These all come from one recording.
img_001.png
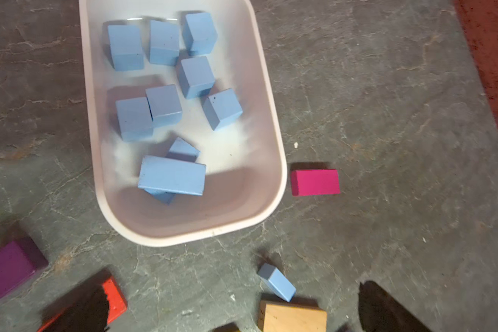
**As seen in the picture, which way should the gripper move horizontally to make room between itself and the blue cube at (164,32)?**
right

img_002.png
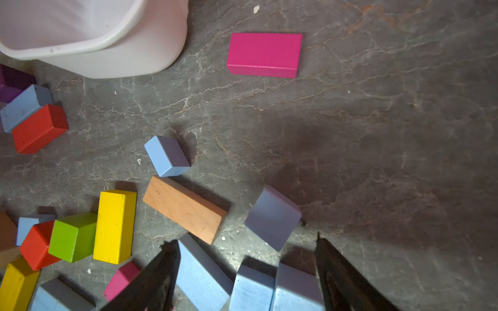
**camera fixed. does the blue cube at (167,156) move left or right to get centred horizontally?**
right

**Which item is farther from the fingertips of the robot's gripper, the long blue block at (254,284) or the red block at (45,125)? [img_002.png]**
red block

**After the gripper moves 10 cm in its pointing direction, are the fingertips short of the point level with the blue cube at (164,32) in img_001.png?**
yes

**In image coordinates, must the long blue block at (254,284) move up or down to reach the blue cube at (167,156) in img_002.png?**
up

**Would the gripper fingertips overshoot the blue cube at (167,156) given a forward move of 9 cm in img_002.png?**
yes

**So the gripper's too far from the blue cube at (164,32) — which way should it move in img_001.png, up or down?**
up

